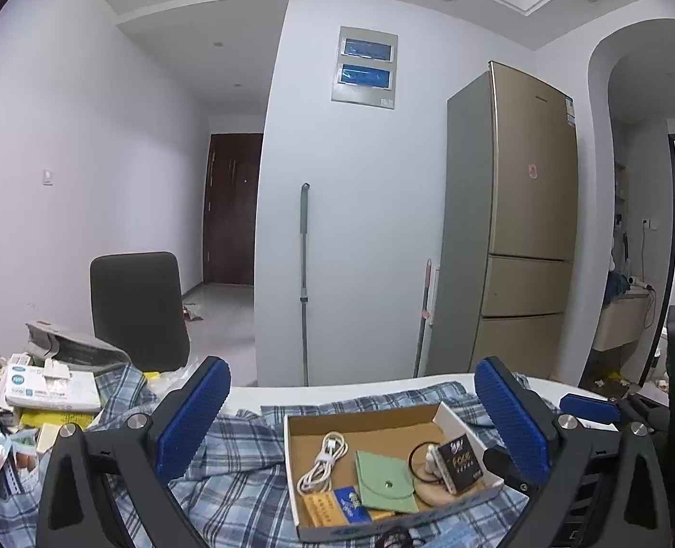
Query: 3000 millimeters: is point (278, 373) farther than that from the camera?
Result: no
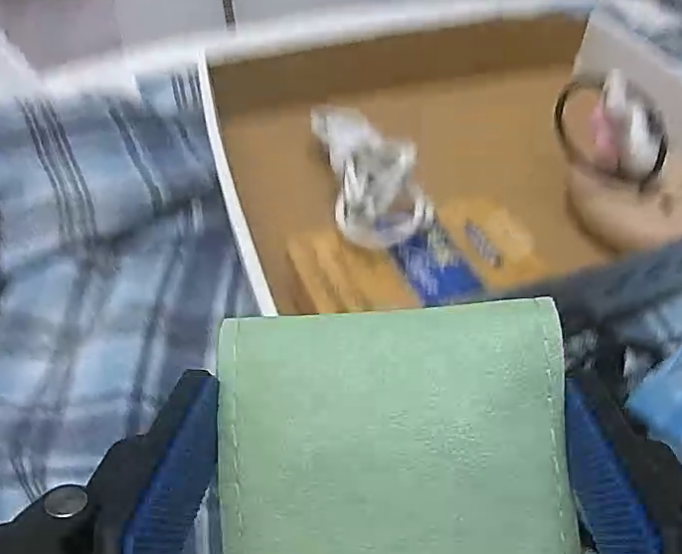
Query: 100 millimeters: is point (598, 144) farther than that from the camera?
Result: yes
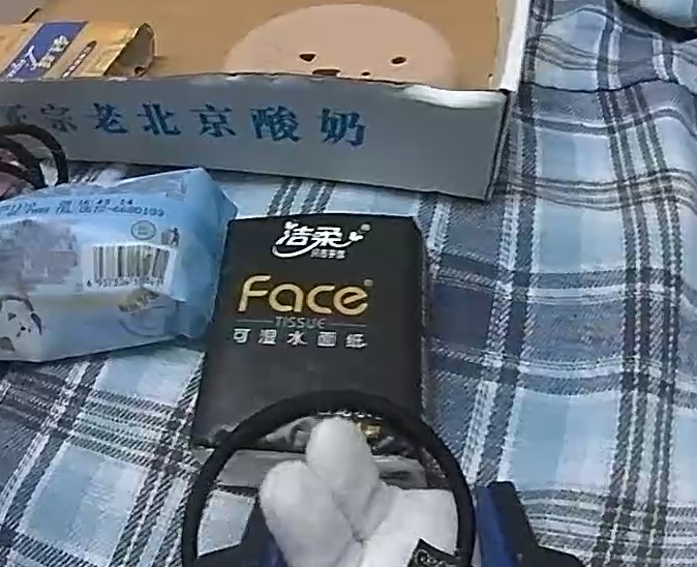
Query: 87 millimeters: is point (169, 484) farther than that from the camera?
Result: yes
